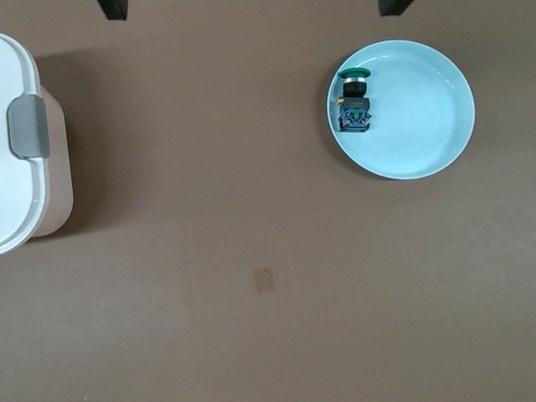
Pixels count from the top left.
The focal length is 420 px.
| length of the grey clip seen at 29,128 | 2.6 in. |
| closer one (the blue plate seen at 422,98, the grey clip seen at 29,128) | The grey clip. |
